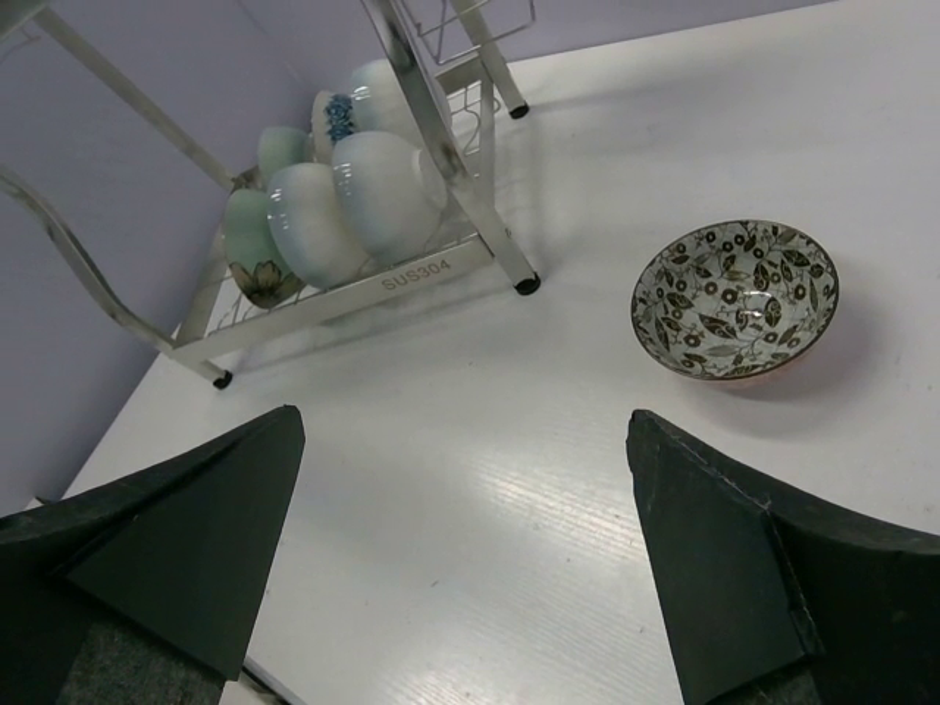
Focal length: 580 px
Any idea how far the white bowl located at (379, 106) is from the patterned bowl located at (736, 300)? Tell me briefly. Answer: Estimated: 36.2 cm.
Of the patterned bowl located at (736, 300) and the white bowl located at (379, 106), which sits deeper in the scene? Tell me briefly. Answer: The white bowl is further.
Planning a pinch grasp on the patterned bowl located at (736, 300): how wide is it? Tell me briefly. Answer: Something like 11.6 cm.
